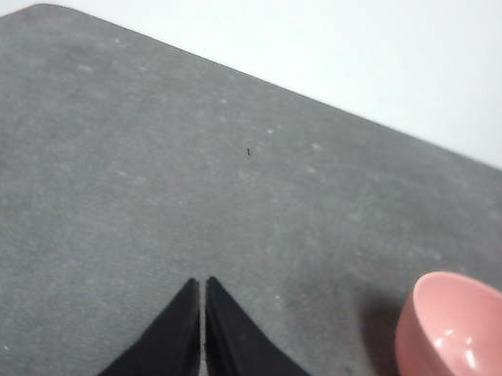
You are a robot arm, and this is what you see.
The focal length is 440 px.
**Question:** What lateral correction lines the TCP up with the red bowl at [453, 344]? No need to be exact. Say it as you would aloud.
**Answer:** seventeen centimetres to the right

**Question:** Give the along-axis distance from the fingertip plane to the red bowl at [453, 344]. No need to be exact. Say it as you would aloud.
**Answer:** fourteen centimetres

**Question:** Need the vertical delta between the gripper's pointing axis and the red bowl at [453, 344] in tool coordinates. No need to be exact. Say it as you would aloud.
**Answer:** fourteen centimetres down

